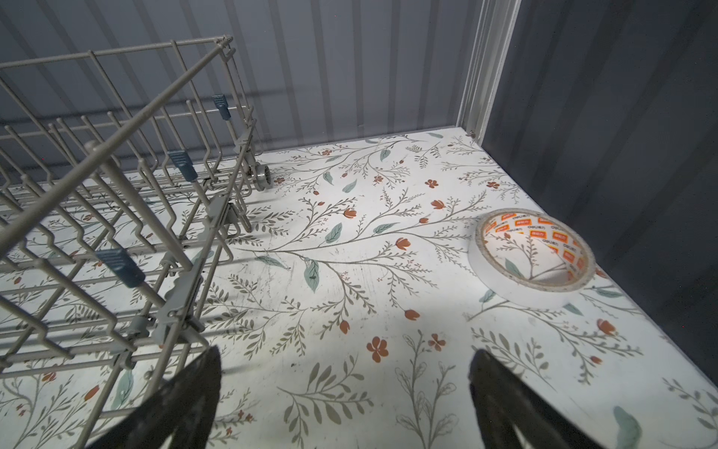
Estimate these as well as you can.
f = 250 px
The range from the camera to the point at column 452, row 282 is twenty-three centimetres.
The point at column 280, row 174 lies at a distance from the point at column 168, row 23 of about twenty-four centimetres.
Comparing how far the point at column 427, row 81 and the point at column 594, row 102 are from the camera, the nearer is the point at column 594, row 102.
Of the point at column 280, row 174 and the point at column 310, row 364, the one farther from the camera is the point at column 280, row 174.
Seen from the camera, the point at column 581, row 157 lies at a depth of twenty-eight centimetres.
